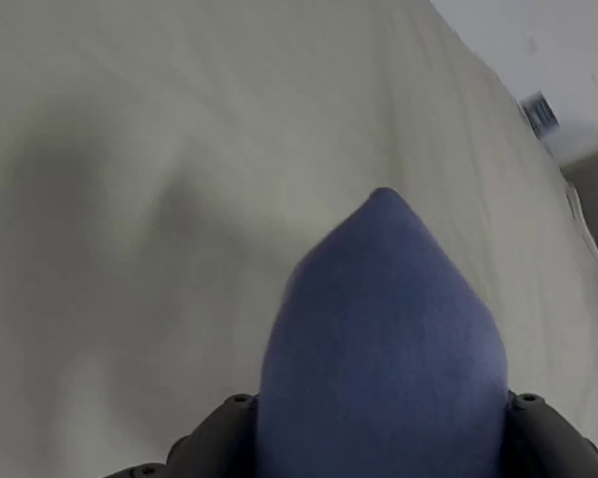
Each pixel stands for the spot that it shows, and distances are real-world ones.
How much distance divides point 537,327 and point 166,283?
1.774 ft

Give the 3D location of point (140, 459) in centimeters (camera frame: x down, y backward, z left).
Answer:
(9.2, -13.5, 7.2)

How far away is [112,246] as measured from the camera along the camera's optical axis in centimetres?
16.0

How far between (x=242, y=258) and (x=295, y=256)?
0.039m

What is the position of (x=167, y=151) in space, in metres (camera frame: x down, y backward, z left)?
(-0.046, -0.193, 0.073)

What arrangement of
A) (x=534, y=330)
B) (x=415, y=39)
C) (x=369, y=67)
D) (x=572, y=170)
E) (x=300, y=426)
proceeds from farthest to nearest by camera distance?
(x=572, y=170) → (x=415, y=39) → (x=534, y=330) → (x=369, y=67) → (x=300, y=426)

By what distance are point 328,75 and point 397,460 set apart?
1.044ft

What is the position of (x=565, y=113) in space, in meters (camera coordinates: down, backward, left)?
(-0.497, -1.128, -1.019)

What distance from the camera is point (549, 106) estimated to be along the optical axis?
3.668 feet

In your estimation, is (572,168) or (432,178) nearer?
(432,178)

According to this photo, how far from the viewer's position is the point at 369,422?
0.249 ft

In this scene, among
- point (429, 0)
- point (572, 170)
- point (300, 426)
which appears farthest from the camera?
point (572, 170)

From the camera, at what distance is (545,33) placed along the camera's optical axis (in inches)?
35.03

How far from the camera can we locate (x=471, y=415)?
76 millimetres

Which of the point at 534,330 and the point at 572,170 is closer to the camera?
the point at 534,330

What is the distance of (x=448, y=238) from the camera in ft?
1.213

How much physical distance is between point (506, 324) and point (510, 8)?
101.2cm

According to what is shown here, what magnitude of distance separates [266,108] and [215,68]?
46 mm

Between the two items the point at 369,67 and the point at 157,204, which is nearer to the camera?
the point at 157,204

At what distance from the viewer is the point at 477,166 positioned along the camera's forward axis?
0.524 m

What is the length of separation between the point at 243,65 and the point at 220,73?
25 millimetres

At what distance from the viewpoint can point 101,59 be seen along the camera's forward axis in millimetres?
177

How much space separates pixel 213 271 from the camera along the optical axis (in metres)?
0.191
